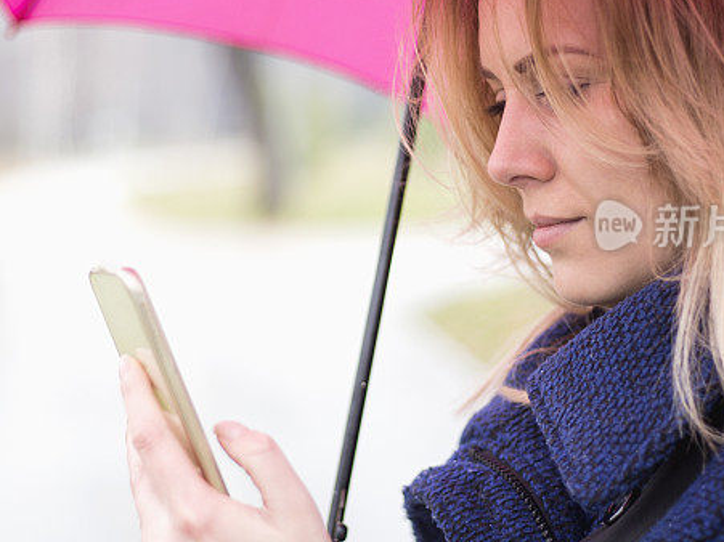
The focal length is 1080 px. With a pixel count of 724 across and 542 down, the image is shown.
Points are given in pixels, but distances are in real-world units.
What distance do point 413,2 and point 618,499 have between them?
1.07 meters

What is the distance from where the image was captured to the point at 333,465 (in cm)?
604

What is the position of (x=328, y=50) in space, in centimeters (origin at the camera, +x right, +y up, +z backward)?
(-8, 52, -253)

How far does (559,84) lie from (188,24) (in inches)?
49.0

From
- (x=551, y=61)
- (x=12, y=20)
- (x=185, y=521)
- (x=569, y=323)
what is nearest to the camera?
(x=185, y=521)

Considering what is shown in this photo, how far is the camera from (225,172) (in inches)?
1355

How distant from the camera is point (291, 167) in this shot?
64.8ft

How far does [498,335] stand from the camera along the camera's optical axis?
929cm

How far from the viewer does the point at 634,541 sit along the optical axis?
1316 millimetres

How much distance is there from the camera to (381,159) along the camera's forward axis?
34702mm

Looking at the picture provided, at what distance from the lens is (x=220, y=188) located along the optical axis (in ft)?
88.1

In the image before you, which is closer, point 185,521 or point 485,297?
point 185,521

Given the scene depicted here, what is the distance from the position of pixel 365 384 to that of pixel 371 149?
1380 inches

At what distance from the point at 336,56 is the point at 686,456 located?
149 cm

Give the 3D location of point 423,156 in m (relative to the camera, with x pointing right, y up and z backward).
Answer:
(0.12, 0.22, -2.07)

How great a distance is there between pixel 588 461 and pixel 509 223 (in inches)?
28.1

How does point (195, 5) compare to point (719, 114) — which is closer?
point (719, 114)

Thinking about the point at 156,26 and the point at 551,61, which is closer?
the point at 551,61

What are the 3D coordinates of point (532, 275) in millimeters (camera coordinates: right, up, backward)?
(324, -7, -2080)

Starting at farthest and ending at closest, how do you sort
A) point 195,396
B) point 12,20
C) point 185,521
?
point 195,396
point 12,20
point 185,521

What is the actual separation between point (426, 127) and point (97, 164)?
133 feet

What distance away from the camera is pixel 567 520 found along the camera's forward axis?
150 centimetres

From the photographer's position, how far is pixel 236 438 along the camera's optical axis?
132cm
